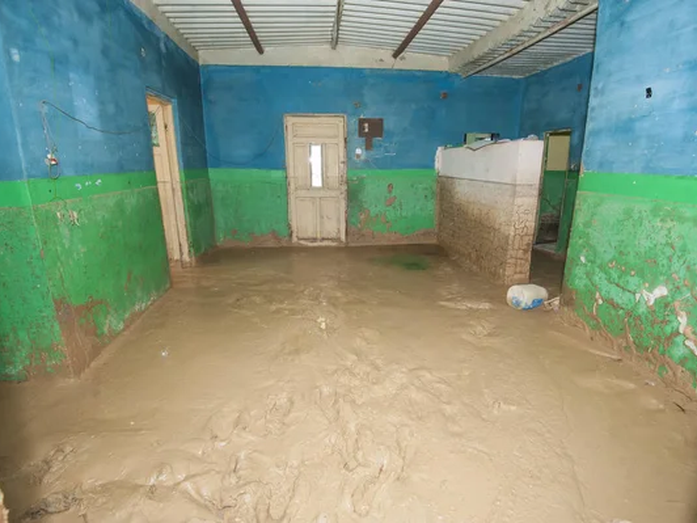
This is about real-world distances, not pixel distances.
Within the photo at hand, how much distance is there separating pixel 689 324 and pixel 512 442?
148 centimetres

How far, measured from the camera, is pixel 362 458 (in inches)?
75.1

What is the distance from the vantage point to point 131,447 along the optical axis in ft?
6.58

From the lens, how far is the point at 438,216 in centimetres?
679

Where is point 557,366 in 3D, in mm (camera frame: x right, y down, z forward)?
(1566, 783, 2702)

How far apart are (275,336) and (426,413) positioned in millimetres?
1493

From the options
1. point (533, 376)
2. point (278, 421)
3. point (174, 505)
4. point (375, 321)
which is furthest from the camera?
point (375, 321)

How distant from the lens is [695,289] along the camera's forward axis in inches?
89.7

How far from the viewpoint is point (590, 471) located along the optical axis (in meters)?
1.81

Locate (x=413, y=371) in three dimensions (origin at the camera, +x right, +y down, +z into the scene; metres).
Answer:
(0.47, 0.79, 2.63)

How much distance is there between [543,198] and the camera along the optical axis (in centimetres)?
653

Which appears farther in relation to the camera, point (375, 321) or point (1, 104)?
point (375, 321)

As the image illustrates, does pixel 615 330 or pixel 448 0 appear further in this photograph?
pixel 448 0

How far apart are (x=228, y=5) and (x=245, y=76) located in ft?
6.59

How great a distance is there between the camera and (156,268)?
4064 millimetres

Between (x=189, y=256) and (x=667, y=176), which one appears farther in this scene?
(x=189, y=256)

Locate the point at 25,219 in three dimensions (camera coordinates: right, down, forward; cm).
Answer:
(-199, -26, 234)

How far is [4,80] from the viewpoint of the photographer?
219 cm

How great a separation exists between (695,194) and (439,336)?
1.98m

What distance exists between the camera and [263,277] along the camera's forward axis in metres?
4.85

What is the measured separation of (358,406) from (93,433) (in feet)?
4.96

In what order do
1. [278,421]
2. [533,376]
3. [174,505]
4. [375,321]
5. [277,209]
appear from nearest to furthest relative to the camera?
[174,505]
[278,421]
[533,376]
[375,321]
[277,209]

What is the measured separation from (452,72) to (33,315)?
6.46 m
